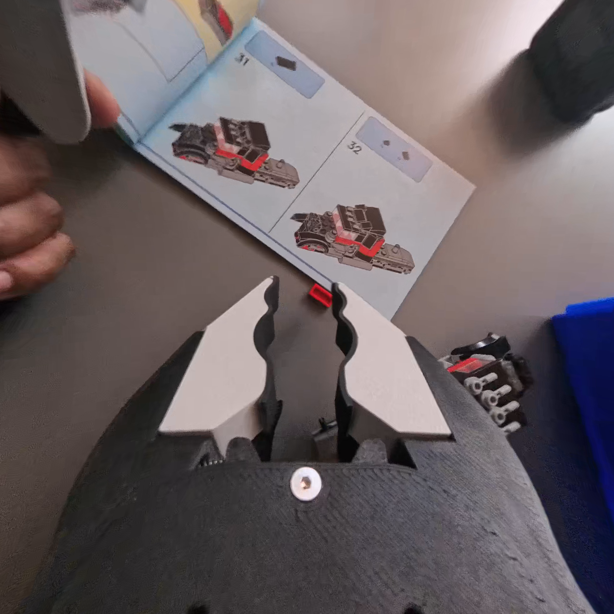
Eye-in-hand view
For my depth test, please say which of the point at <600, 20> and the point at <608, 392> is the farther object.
The point at <600, 20> is more distant.
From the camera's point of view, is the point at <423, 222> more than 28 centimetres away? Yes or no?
No
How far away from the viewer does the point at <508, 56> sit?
20.2 centimetres or so.
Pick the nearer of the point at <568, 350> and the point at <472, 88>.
Closer: the point at <568, 350>
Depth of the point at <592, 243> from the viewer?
19.0 centimetres.
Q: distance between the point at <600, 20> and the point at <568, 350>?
Close to 21.0 centimetres.
